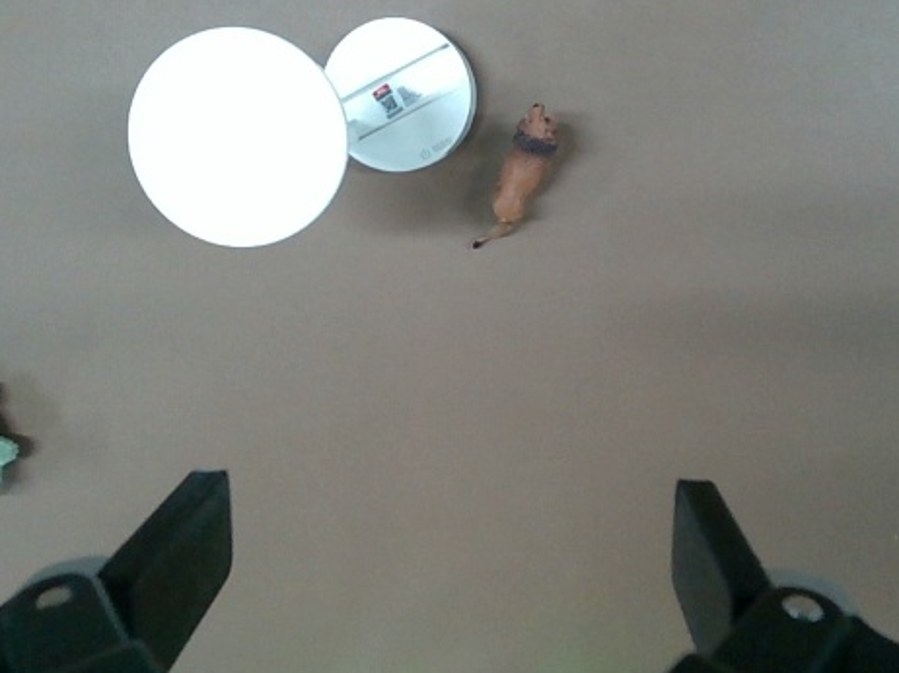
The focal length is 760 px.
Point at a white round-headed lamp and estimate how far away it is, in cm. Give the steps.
Position in the image: (236, 123)
Opposite edges: (238, 28), (238, 246)
Span in pixels = 246 - 28 = 218 px
Physical span ≈ 11.6 cm
Distance = focal length · physical span / span in pixels = 760 · 11.6 / 218 = 40.4 cm
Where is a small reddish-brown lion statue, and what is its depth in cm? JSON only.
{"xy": [536, 142], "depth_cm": 54.0}
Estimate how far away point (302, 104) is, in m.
0.402
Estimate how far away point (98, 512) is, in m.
0.703
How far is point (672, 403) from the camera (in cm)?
63.6
